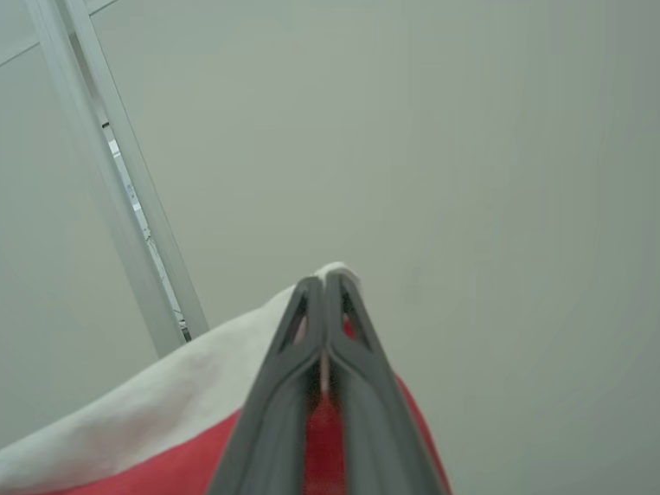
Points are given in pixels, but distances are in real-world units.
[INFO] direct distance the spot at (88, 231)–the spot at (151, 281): 0.118 metres
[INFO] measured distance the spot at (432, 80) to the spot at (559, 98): 0.151 metres
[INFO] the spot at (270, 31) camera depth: 0.557 metres
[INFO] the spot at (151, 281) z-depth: 0.569 metres
